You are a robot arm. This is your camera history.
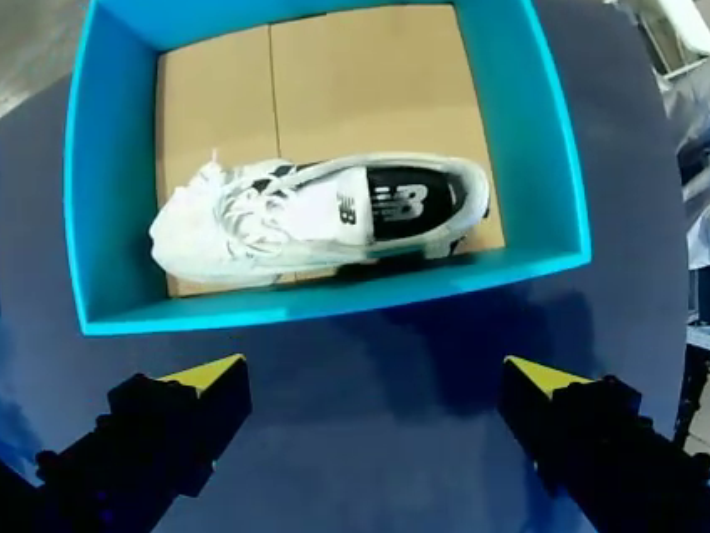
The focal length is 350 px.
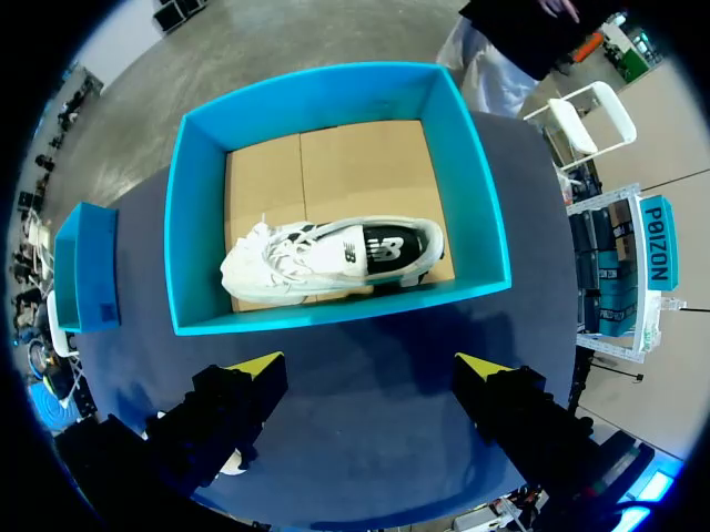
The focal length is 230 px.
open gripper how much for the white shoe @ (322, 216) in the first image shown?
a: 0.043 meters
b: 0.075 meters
b
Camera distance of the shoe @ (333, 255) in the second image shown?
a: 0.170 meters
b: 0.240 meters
b
